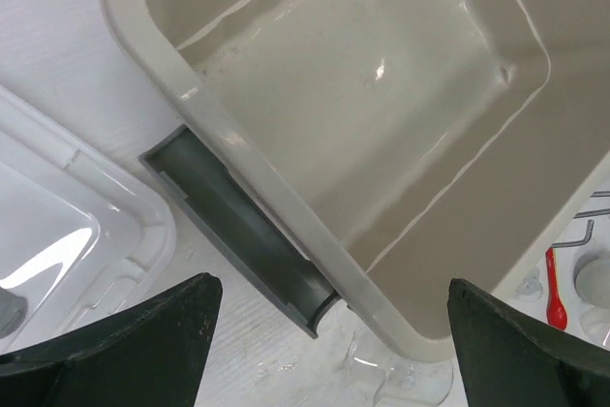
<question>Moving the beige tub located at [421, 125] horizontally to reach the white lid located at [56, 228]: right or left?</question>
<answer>left</answer>
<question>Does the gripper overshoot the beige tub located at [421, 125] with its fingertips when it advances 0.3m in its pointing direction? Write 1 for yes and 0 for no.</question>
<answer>1</answer>
